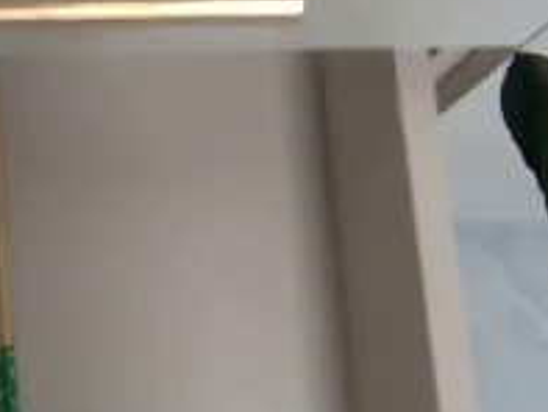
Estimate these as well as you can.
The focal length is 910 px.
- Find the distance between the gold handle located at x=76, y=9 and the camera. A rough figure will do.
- ~30 cm.
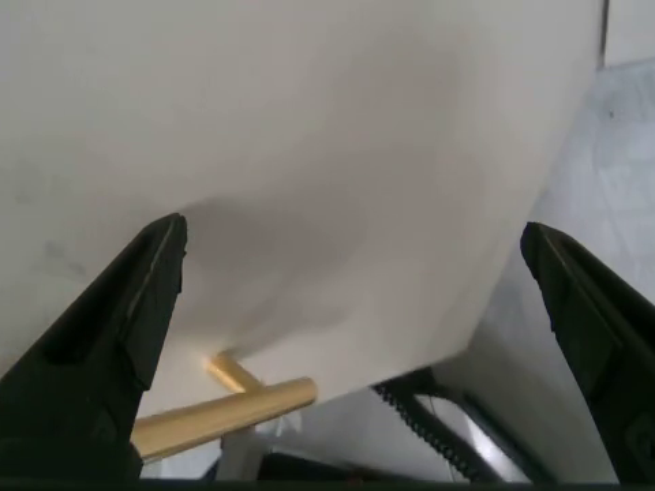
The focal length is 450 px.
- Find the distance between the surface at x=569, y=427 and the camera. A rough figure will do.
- ~63 cm.
